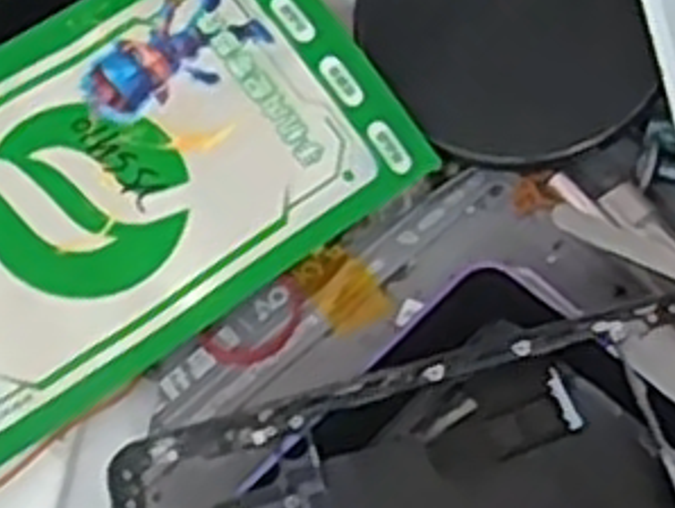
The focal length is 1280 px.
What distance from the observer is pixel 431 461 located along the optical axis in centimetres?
32.8

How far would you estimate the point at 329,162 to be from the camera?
36.3cm

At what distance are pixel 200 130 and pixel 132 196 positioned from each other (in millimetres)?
27

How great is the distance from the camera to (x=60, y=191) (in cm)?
35.5

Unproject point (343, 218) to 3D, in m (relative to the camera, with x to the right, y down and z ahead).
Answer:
(0.002, -0.010, 0.363)

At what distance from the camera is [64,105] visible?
361 mm

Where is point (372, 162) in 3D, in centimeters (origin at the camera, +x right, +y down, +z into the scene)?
(1.0, -2.6, 36.5)

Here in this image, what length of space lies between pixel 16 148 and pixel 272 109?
0.235 feet

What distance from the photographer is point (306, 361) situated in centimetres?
36.2

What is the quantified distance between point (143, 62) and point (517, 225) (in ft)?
0.393

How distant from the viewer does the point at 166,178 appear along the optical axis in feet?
1.177

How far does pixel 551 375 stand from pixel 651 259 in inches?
1.63

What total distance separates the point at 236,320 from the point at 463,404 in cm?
7.1

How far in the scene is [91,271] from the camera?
1.148 ft

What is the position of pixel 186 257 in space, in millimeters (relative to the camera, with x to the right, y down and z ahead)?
(-41, 1, 353)

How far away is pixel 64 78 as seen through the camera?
362 millimetres

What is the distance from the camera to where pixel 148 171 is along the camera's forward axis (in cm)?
35.9

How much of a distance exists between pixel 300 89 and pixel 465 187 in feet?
0.194
